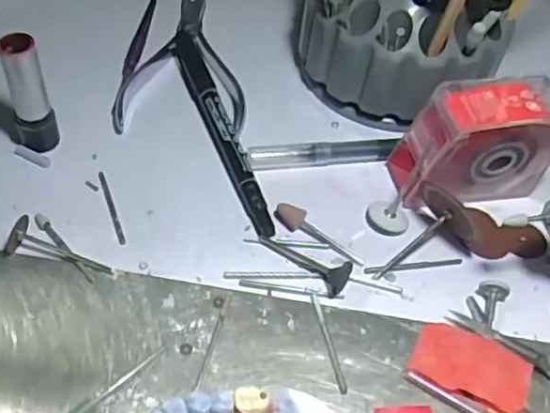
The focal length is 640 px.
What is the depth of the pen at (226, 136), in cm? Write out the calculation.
Opposite edges: (178, 32), (270, 237)
Physical size parallel to the image plane: about 11.2 cm
Apparent size = sqrt((270 - 178)^2 + (237 - 32)^2) = 225 px
Distance = focal length * physical size / apparent size = 640 * 11.2 / 225 = 31.9 cm
